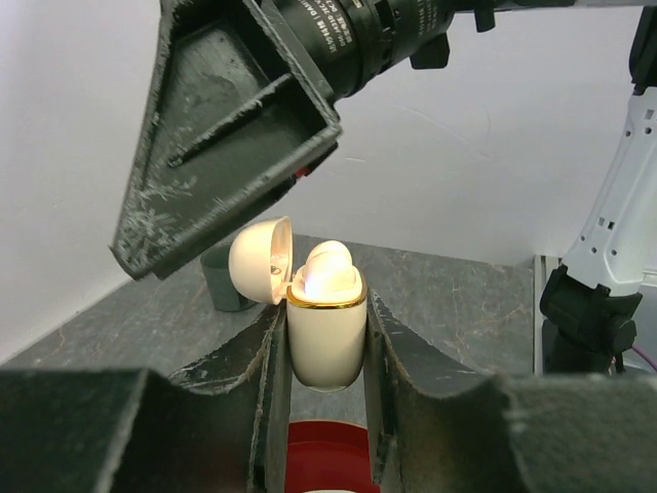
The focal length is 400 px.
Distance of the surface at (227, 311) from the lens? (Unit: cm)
The depth is 66.0 cm.
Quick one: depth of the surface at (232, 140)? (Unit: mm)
Looks like 132 mm.
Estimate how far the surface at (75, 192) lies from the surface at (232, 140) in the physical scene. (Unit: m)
Around 0.685 m.
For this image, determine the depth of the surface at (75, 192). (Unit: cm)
67.9 cm or so.
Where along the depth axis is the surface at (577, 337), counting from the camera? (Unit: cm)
Somewhere near 43.2 cm.
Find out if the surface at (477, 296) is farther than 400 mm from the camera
Yes.
